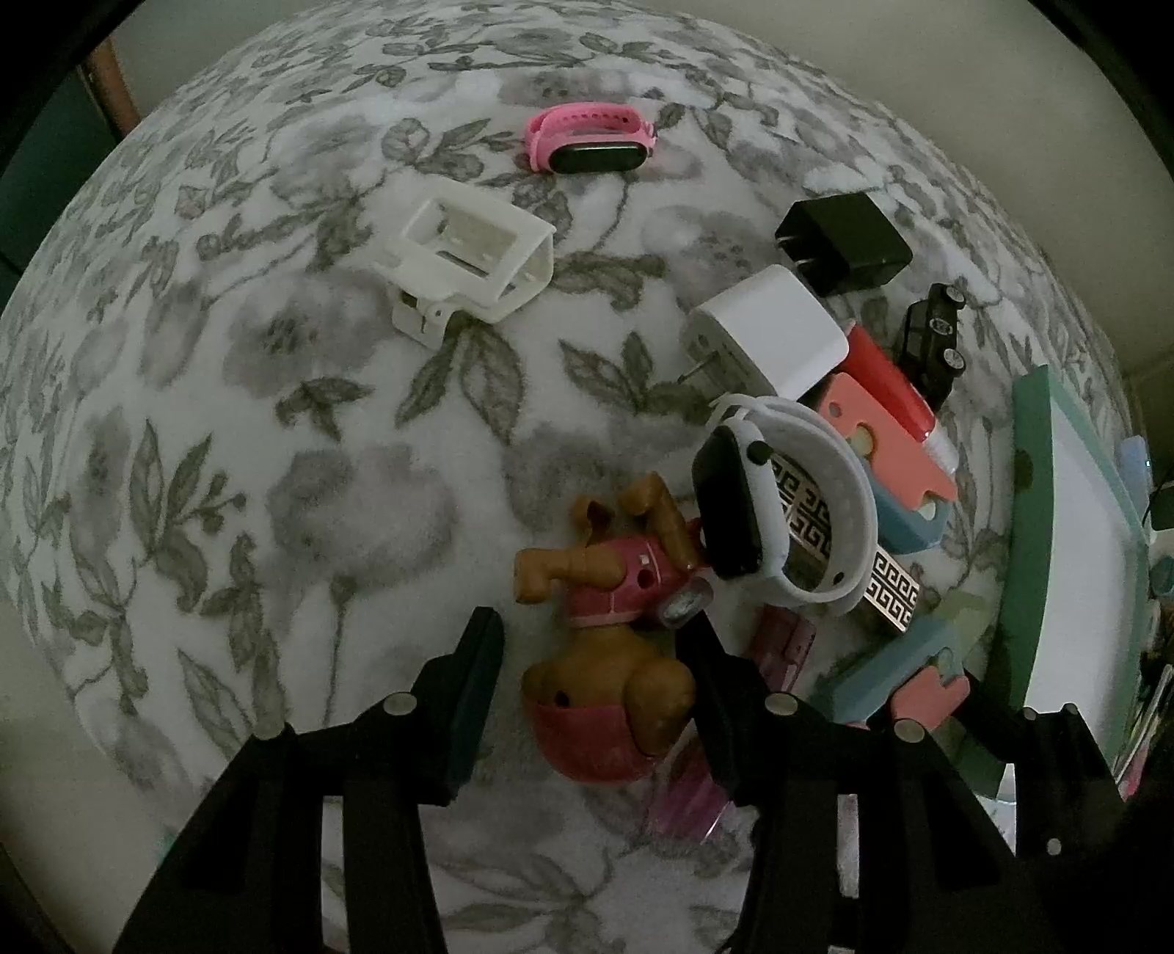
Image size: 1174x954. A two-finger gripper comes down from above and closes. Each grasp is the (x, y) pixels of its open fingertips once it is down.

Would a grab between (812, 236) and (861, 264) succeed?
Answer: No

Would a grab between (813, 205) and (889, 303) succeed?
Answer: Yes

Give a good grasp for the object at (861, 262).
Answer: [[763, 214], [900, 288]]

